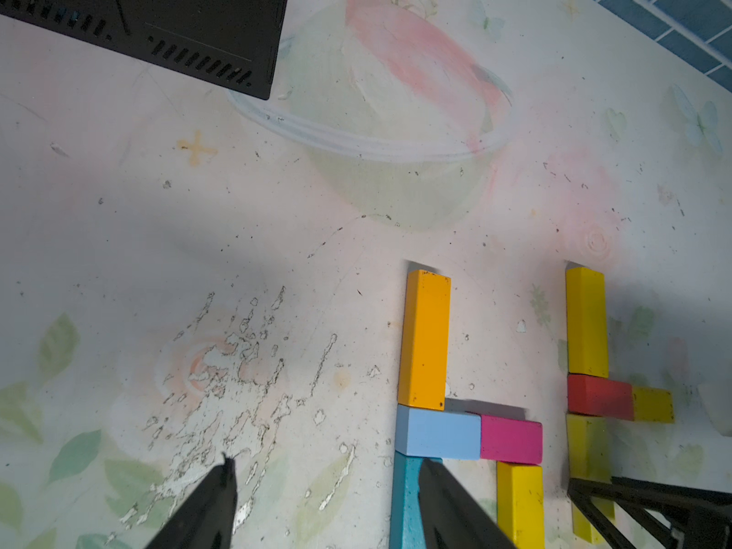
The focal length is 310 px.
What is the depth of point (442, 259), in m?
0.246
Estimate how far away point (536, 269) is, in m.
0.278
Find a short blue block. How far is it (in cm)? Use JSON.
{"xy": [433, 433], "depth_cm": 20.5}
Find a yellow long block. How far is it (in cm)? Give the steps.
Pixel: (426, 307)
Edge pixels: (402, 337), (447, 341)
Size in the image = √((447 − 402)² + (341 − 337)²) = 45 px
Physical size ≈ 3.2 cm
Depth = focal length × physical size / size in the image = 310 × 3.2 / 45 = 22.0 cm
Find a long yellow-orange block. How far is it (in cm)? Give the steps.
Pixel: (521, 479)
Edge pixels: (497, 506), (543, 505)
Size in the image = √((543 − 497)² + (506 − 505)²) = 46 px
Physical size ≈ 3.4 cm
Depth = focal length × physical size / size in the image = 310 × 3.4 / 46 = 22.9 cm
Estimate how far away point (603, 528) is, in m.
0.219
